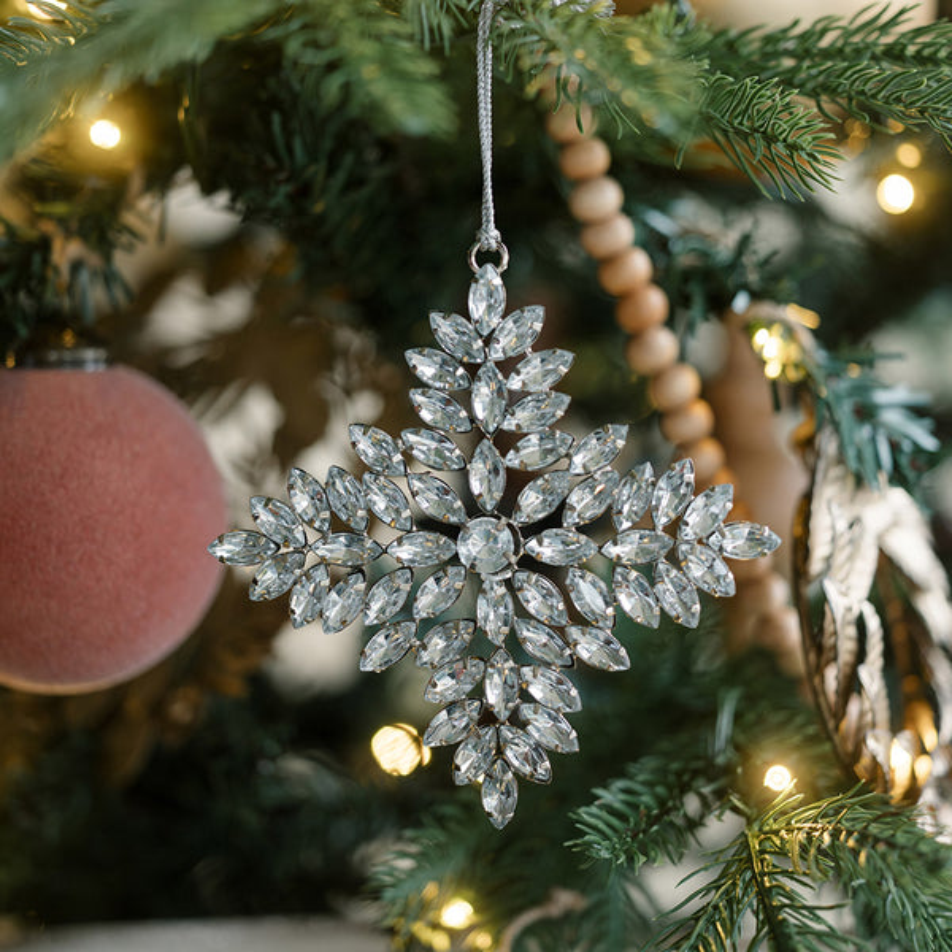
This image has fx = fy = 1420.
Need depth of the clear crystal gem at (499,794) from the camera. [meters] About 0.291 m.
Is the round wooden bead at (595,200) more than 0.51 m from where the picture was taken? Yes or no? no
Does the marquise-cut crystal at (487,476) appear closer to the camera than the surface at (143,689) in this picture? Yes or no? yes
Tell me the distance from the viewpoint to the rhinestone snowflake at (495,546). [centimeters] Around 28.7 cm.
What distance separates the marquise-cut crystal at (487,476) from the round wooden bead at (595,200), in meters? Close to 0.082 m.
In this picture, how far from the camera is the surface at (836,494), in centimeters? I'd say 32.4 cm.
